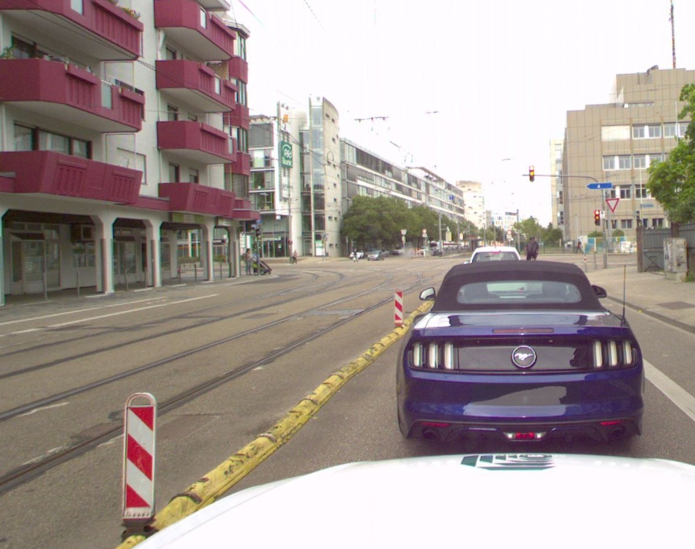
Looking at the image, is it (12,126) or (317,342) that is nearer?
(317,342)

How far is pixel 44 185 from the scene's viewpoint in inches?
786

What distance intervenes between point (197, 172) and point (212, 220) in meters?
2.75

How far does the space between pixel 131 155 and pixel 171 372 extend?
18.2 m

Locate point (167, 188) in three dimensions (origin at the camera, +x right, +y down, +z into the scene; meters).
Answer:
(-7.51, -3.90, 27.99)

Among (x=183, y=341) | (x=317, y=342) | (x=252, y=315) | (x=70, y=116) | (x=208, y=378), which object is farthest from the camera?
(x=70, y=116)

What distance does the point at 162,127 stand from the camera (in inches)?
1100

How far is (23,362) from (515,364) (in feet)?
27.8

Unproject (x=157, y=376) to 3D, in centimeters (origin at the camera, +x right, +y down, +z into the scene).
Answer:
(-214, 121, 775)

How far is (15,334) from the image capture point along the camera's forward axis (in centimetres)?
1371

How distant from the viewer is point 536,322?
12.1ft

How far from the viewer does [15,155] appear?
65.8 feet

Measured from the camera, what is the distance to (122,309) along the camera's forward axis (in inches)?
732

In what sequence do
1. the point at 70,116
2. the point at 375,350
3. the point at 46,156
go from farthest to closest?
the point at 70,116
the point at 46,156
the point at 375,350

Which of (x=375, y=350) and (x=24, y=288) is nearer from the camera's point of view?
(x=375, y=350)

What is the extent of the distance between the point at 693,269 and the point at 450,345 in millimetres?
15315

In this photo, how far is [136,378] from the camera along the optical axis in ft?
25.2

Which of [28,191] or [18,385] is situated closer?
[18,385]

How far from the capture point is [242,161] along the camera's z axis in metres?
35.0

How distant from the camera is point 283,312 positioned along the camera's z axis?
14603 millimetres

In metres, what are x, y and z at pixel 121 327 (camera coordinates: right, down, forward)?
(-4.53, 1.07, 13.79)

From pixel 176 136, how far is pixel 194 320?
16.1 meters

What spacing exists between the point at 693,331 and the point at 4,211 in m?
20.1
